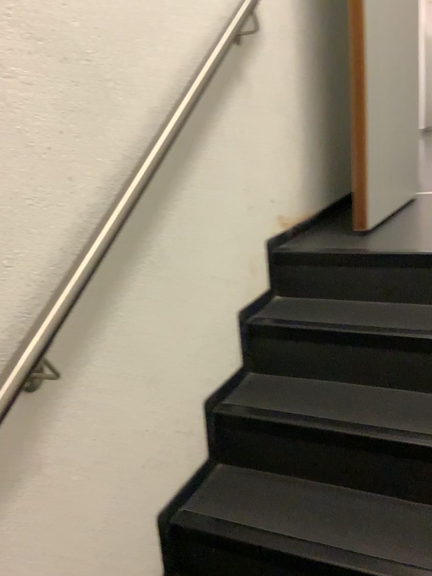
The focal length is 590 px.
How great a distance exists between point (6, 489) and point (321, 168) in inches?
67.9

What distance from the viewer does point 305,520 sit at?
4.71 feet

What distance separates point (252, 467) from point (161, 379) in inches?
16.1

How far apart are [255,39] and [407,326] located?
3.28 feet

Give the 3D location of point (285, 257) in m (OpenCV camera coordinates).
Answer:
(0.24, -0.10, 1.99)

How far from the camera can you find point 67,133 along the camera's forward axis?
1081 millimetres

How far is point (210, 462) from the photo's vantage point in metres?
1.68

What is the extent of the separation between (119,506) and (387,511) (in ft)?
2.13

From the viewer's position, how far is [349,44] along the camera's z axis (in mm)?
2018

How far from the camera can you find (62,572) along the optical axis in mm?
1147

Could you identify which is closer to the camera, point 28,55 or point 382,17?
point 28,55

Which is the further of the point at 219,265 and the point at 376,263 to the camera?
the point at 376,263

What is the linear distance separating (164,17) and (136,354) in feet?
2.58

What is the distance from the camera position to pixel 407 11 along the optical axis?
236cm

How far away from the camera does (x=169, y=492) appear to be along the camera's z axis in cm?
148

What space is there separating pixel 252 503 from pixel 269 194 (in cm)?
101

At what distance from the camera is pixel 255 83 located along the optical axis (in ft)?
6.16

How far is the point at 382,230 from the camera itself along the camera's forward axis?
2.21 m

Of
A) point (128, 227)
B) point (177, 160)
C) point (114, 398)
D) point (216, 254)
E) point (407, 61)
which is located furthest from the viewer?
point (407, 61)

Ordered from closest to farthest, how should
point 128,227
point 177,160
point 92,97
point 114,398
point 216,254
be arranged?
point 92,97 → point 114,398 → point 128,227 → point 177,160 → point 216,254

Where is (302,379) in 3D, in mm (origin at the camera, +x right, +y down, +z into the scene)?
(263, 278, 1798)

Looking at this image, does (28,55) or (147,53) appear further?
(147,53)

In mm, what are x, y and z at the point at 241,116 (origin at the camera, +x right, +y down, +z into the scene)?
(78, -525, 1808)
